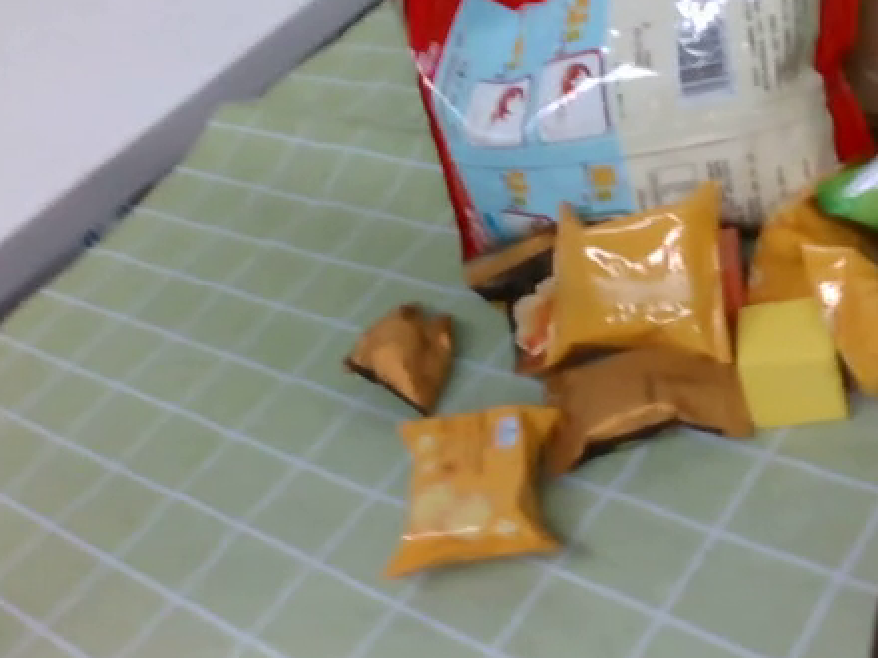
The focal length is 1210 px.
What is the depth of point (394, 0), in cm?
65.7
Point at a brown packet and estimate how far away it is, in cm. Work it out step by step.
Pixel: (400, 351)
Edges: (372, 327), (447, 372)
Size in the image = √((447 - 372)² + (372 - 327)²) = 87 px
Actual size ≈ 3.9 cm
Distance = focal length · actual size / size in the image = 1210 · 3.9 / 87 = 54.2 cm
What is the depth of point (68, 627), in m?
0.501
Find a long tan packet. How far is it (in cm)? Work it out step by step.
Pixel: (617, 397)
Edges: (560, 419), (738, 383)
Size in the image = √((738 - 560)² + (419 - 383)²) = 182 px
Actual size ≈ 7.1 cm
Distance = focal length · actual size / size in the image = 1210 · 7.1 / 182 = 47.2 cm
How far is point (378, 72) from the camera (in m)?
0.747
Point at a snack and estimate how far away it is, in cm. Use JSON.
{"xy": [471, 497], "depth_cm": 45.1}
